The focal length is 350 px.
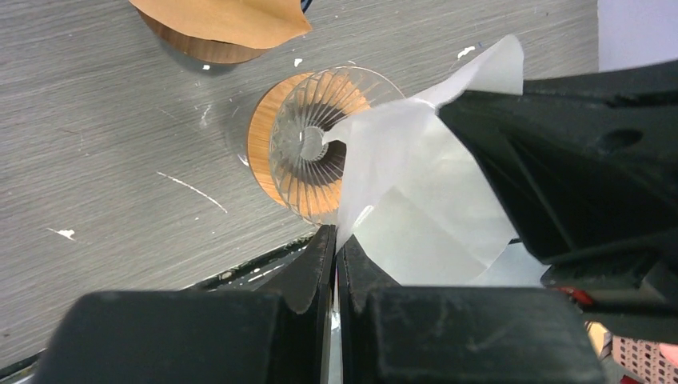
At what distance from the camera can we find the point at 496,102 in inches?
4.82

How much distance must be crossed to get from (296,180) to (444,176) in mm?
110

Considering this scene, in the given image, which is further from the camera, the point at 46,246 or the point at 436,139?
the point at 46,246

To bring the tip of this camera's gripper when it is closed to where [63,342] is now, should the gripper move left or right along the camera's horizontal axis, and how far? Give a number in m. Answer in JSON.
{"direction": "left", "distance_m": 0.023}

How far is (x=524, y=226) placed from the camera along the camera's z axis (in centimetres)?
13.5

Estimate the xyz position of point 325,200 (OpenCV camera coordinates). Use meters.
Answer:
(-0.009, 0.004, 0.249)

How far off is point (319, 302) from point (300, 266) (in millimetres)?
25

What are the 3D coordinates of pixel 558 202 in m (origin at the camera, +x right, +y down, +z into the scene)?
(0.075, 0.003, 0.116)

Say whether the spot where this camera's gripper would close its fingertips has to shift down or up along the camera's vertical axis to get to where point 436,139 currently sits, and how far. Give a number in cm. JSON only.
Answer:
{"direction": "up", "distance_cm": 4.2}

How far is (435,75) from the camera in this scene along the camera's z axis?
44.8 centimetres

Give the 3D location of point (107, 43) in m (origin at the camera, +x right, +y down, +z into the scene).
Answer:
(-0.204, -0.133, 0.302)

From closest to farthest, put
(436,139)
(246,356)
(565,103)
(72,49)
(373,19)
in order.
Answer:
1. (246,356)
2. (565,103)
3. (436,139)
4. (72,49)
5. (373,19)

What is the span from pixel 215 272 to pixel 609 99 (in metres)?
0.375

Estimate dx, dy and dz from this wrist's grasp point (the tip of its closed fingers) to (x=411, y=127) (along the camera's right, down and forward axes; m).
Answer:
(0.034, -0.047, 0.003)

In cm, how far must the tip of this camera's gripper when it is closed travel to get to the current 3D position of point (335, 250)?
2.8

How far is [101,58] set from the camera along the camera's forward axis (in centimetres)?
30.2

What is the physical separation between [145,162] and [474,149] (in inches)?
12.16

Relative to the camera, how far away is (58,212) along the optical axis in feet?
1.025

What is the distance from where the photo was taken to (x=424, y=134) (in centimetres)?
15.3

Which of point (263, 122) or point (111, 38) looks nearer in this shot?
point (263, 122)

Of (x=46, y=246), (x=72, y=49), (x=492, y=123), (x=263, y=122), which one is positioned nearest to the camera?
(x=492, y=123)

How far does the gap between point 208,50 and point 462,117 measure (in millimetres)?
158

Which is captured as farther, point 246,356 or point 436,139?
point 436,139

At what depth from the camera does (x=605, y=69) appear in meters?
0.579

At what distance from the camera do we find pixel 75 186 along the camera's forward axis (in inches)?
12.34

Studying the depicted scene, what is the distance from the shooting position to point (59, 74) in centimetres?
29.3

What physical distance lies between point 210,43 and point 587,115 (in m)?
0.196
